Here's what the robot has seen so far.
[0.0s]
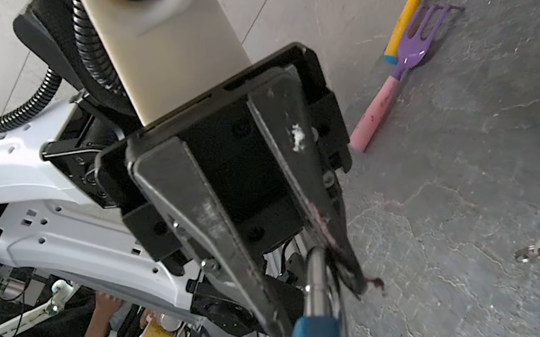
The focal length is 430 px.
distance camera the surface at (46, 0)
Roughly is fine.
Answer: 211 millimeters
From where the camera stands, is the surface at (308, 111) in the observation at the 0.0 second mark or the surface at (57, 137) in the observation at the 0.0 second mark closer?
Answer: The surface at (308, 111) in the observation at the 0.0 second mark
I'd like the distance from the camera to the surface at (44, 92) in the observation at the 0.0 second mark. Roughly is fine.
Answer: 351 millimeters
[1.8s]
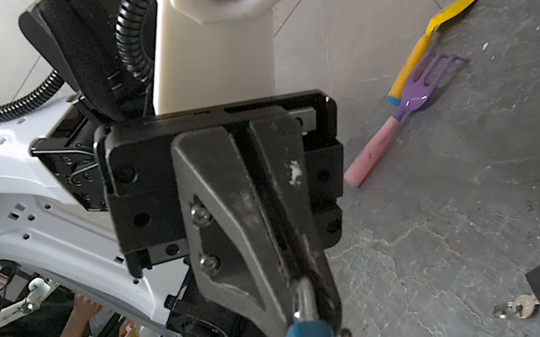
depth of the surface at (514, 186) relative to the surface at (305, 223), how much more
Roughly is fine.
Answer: 217 millimeters
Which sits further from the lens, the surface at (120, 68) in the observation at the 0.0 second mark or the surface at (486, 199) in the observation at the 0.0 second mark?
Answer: The surface at (486, 199) in the observation at the 0.0 second mark
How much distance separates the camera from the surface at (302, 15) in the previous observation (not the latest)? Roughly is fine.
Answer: 719 millimeters
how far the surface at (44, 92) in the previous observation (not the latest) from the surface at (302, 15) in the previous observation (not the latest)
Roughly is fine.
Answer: 466 millimeters
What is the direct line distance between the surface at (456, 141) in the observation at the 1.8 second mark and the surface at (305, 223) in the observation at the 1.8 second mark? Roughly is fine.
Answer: 377 millimeters
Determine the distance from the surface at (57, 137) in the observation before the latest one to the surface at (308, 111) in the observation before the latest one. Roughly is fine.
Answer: 223 millimeters
